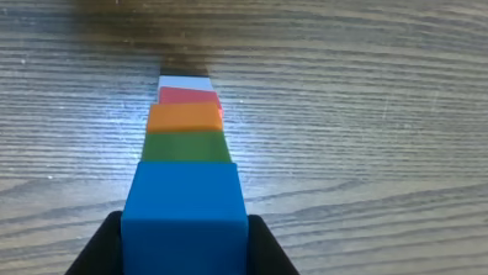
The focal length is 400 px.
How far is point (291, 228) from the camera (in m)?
0.24
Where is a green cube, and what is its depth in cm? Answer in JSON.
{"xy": [197, 146], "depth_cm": 11.4}
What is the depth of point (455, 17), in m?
0.20
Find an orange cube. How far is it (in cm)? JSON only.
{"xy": [175, 117], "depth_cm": 13.5}
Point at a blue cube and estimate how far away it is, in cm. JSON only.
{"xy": [183, 216], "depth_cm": 8.1}
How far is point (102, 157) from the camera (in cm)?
22.1
